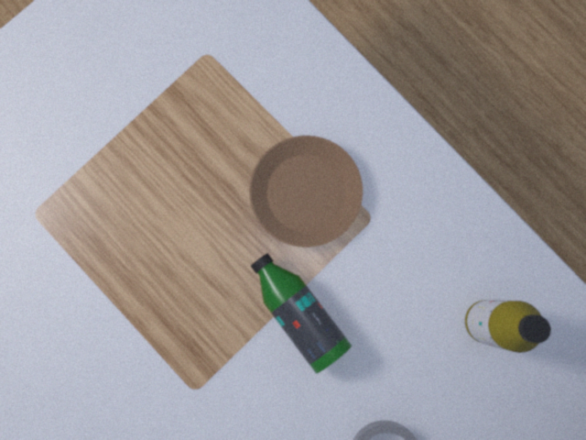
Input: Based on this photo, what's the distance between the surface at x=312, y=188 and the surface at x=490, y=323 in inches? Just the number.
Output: 11.7
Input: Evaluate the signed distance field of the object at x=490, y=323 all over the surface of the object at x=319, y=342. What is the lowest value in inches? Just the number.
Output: 6.2
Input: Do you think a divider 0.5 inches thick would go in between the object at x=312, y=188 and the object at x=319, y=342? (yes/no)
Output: Yes
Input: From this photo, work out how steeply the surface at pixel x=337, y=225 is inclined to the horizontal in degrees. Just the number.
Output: 40
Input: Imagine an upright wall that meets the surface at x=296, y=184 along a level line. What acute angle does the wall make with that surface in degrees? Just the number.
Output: 90
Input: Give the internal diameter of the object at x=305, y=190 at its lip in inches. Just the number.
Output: 6.0
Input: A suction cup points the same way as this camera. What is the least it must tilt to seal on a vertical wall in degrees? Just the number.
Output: 82
